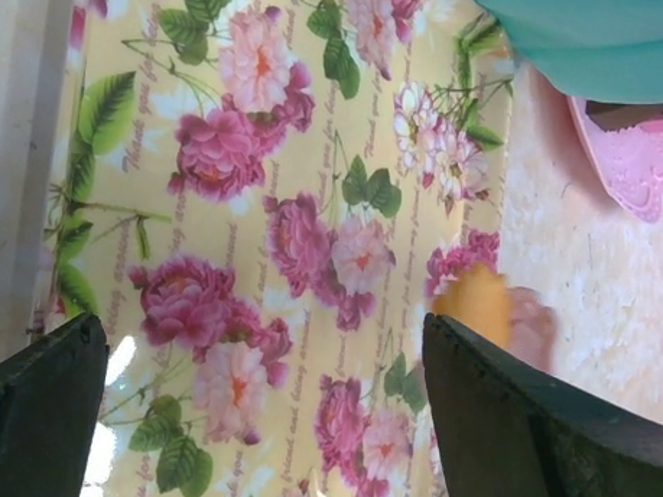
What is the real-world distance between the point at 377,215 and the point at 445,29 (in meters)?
0.094

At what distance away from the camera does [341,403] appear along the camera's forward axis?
239 mm

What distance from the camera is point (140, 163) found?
0.173 meters

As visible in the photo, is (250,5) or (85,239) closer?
(85,239)

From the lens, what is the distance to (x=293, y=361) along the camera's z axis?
219 millimetres

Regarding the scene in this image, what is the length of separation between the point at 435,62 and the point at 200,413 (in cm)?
18.0

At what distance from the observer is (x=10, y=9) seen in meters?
0.147

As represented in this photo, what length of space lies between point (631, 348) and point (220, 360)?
1.275ft

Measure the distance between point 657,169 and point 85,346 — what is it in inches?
17.72

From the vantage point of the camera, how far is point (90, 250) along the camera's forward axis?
16.3 cm

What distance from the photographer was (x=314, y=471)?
0.229m

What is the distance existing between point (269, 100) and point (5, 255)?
0.099 m

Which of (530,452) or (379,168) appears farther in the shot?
(379,168)

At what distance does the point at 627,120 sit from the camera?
40.4 cm

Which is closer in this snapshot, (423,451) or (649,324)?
(423,451)

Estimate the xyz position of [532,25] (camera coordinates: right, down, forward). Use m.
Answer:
(0.083, -0.094, 0.271)

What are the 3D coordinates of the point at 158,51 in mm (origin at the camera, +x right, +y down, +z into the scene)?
(-51, -57, 176)

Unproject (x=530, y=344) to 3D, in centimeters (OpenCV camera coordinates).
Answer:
(10.9, 5.3, 36.0)

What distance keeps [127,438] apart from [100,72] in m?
0.103

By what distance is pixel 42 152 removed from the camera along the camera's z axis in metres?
0.155

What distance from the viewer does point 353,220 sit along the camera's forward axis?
24.0cm

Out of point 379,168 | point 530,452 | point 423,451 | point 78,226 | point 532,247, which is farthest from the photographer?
point 532,247

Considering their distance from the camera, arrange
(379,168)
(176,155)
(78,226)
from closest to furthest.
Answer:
(78,226), (176,155), (379,168)
